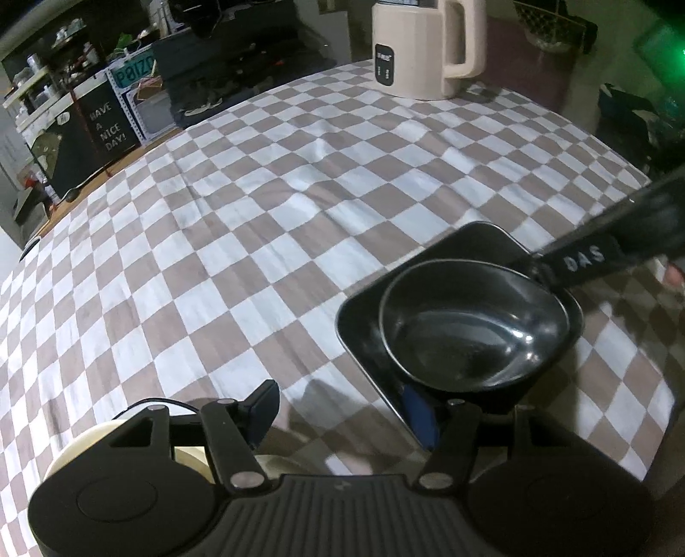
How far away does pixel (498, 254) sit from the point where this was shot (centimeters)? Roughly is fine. 19 centimeters
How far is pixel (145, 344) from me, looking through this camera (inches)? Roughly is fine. 9 inches
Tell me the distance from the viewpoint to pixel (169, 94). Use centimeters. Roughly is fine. 124 centimeters
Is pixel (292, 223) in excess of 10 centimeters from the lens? yes
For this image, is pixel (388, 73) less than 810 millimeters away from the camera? yes
